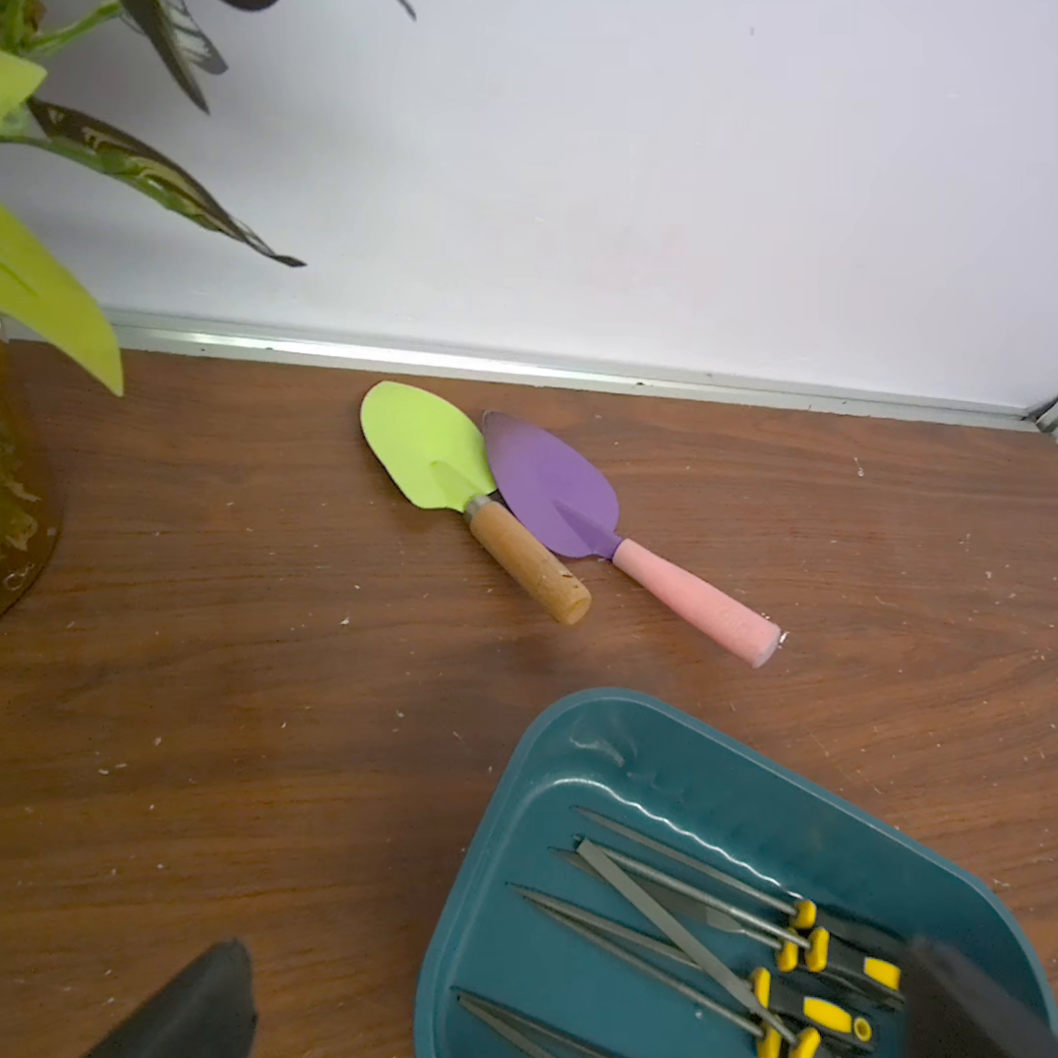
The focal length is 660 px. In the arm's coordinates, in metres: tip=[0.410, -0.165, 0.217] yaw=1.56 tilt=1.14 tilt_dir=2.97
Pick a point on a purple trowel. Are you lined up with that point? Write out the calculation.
Purple trowel: pixel (557, 488)
Where the gripper would land if lowered vertically: (421, 1036)
Offset right in the picture ≈ 0.056 m
Offset up in the picture ≈ 0.269 m
Picture right, in the arm's axes = (cos(yaw), sin(yaw)) = (cos(1.56), sin(1.56)) = (0.011, 1.000)
Picture up, in the arm's axes = (-sin(yaw), cos(yaw)) = (-1.000, 0.011)
Move = offset right × picture right + offset up × picture up = 0.056 × (0.011, 1.000) + 0.269 × (-1.000, 0.011) = (-0.268, 0.059) m
Goal = tip + move = (0.410, -0.165) + (-0.268, 0.059) = (0.142, -0.106) m
Length of the move = √((-0.268)² + 0.059²) = 0.274 m
Lined up (within 0.02 m)? 0.274 ≥ 0.02, so no
